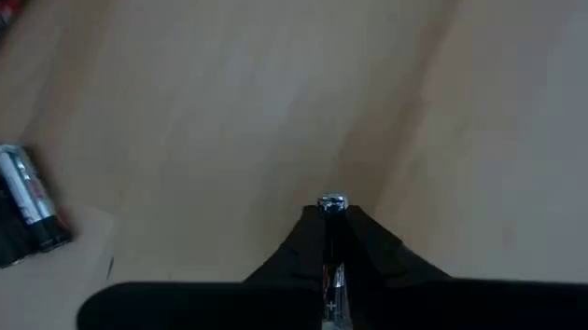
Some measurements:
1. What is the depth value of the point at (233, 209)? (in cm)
12.1 cm.
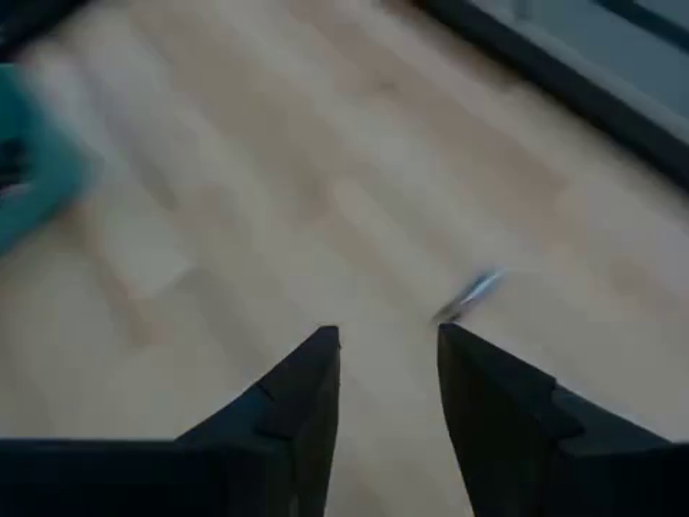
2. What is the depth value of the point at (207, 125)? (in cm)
35.6 cm.
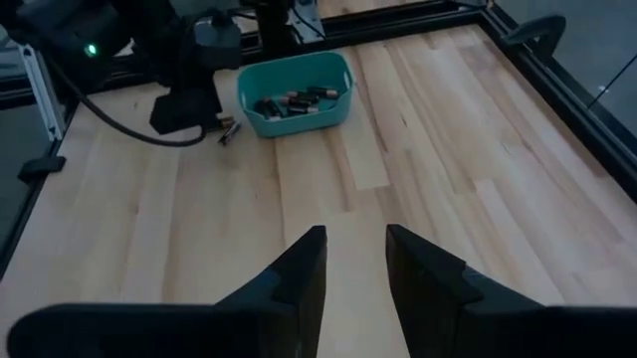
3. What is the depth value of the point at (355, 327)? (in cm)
30.5 cm.
